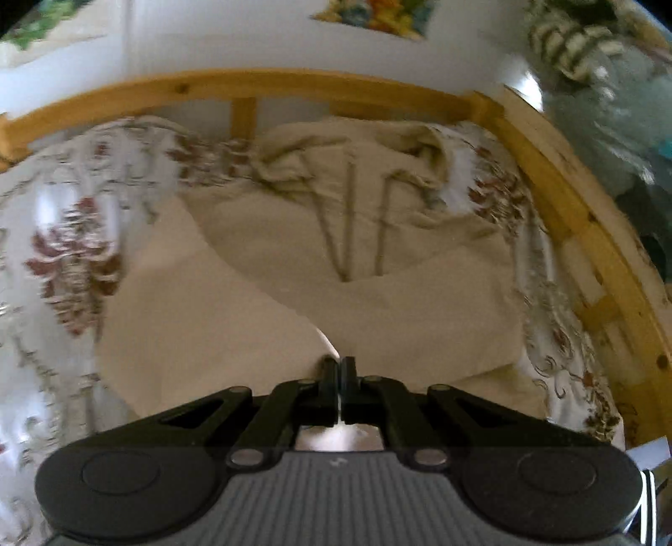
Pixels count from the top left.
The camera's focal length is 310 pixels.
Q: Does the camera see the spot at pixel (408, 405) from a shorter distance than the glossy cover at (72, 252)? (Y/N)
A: Y.
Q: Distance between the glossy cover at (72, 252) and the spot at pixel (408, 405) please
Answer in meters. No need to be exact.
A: 0.44
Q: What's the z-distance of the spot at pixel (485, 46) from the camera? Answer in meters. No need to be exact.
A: 0.49
